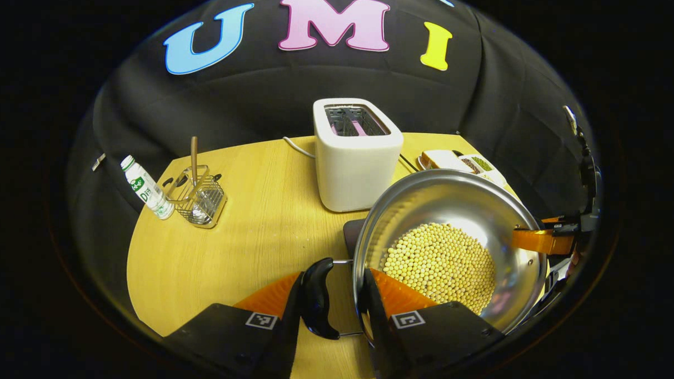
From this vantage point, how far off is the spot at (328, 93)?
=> Around 530 millimetres.
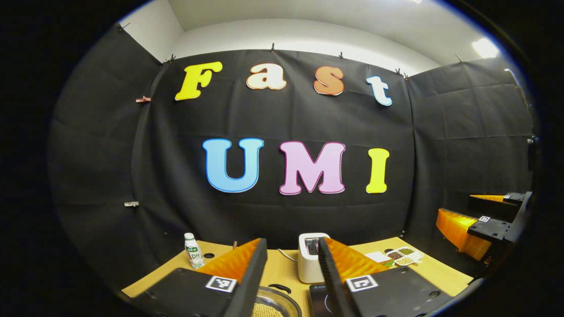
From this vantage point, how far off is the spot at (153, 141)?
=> Around 813 millimetres.
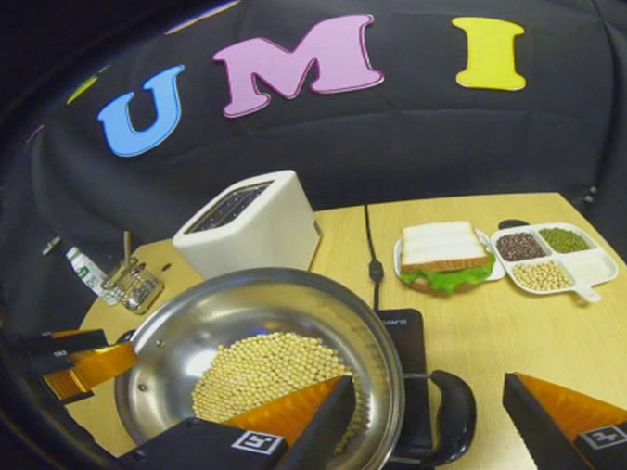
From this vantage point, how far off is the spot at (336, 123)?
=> Around 588 millimetres.
